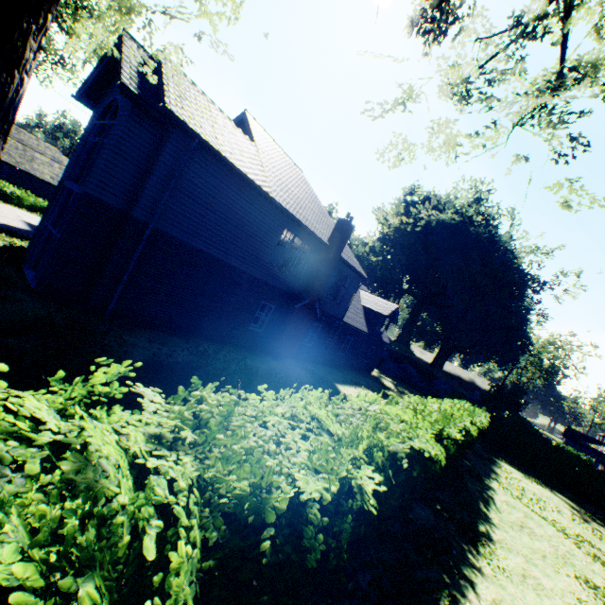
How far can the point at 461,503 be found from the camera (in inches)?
421

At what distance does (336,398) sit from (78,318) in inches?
312

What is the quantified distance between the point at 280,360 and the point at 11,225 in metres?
16.8

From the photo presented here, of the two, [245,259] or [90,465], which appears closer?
[90,465]

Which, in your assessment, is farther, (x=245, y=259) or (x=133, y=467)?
(x=245, y=259)

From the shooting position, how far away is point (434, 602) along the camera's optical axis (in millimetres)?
5383

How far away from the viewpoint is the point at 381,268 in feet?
172

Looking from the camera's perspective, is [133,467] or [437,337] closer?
[133,467]

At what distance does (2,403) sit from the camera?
97.0 inches

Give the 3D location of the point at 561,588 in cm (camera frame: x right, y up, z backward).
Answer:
(707, -782, -827)

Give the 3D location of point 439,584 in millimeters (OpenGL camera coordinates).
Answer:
(2651, -5477, -5871)

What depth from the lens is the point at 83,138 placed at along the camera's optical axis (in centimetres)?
1152

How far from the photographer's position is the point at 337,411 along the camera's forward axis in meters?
5.45

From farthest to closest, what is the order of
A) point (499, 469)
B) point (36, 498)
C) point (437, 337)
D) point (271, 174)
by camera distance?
point (437, 337), point (499, 469), point (271, 174), point (36, 498)

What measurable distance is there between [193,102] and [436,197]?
47691 millimetres

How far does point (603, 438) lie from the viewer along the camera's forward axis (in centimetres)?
5959

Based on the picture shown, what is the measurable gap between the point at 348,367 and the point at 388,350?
739 inches

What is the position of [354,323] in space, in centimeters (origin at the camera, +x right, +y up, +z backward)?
(397, -164, -2328)

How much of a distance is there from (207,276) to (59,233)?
5066mm

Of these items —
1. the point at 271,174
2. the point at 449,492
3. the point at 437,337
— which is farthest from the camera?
the point at 437,337

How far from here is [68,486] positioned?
2.88 metres

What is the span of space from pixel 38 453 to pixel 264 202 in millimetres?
12630

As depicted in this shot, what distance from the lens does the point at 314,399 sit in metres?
5.88
